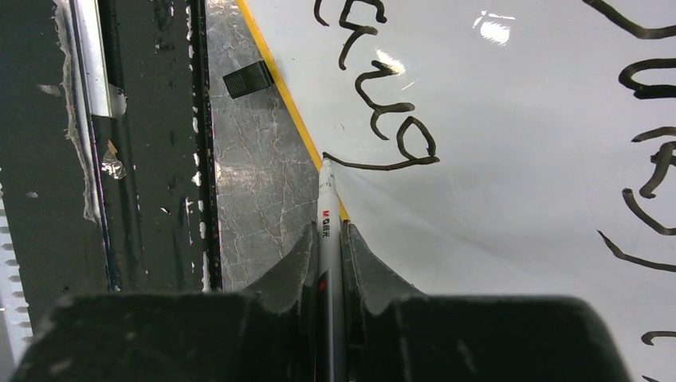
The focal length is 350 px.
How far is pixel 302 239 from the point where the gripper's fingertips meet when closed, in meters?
0.03

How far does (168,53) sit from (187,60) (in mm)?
11

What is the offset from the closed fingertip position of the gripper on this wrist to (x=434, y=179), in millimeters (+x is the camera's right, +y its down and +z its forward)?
(47, -23, 10)

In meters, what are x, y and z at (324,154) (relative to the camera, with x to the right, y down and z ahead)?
(-0.007, -0.021, 0.191)

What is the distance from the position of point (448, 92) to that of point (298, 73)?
77 millimetres

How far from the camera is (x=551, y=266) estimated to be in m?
0.15

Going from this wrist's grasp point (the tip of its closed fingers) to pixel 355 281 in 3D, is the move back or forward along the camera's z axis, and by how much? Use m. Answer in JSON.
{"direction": "back", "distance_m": 0.065}

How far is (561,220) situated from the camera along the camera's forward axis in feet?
0.45

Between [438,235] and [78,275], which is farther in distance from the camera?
[78,275]

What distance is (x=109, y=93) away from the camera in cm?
19.7

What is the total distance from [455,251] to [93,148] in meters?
0.21

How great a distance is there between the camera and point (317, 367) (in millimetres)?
90

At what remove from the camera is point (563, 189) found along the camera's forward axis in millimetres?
130

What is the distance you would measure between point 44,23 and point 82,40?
1.8cm

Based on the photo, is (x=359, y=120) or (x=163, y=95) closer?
(x=359, y=120)

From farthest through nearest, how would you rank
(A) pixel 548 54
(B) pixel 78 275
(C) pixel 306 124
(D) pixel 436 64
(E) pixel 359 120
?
(B) pixel 78 275, (C) pixel 306 124, (E) pixel 359 120, (D) pixel 436 64, (A) pixel 548 54

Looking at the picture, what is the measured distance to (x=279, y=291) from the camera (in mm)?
77

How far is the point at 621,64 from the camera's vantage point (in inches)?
4.12

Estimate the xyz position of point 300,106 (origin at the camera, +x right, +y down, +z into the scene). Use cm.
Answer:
(-1.9, -4.6, 18.4)

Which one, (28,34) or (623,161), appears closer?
(623,161)

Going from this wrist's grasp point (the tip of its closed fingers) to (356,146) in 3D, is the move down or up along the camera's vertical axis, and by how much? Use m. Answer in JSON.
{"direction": "up", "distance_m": 0.040}

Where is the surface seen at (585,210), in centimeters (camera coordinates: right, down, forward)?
(9.4, 0.7, 12.9)

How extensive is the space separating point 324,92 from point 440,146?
2.48 inches

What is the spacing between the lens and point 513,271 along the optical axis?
0.16m

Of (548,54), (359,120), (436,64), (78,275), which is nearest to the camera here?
(548,54)

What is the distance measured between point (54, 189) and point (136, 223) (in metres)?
0.05

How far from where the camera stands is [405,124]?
0.15m
